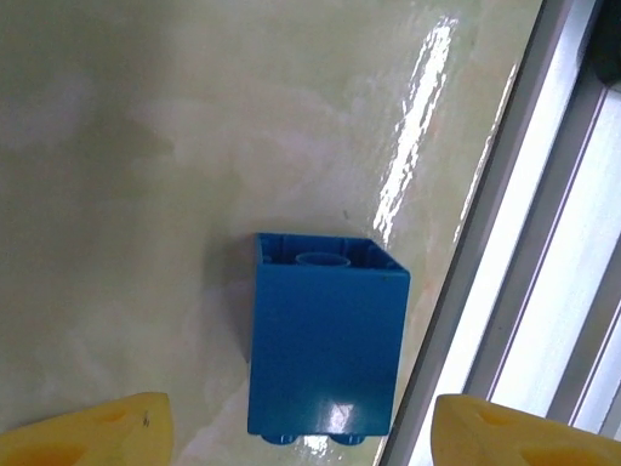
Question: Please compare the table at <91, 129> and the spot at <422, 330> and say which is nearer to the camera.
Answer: The table at <91, 129>.

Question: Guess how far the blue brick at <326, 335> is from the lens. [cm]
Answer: 10.0 cm.

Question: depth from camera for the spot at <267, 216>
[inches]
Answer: 4.9 in.

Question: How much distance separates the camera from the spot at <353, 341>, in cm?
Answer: 10.1 cm.

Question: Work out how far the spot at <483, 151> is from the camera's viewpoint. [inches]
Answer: 5.1 in.

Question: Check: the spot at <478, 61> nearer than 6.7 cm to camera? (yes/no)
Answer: No.

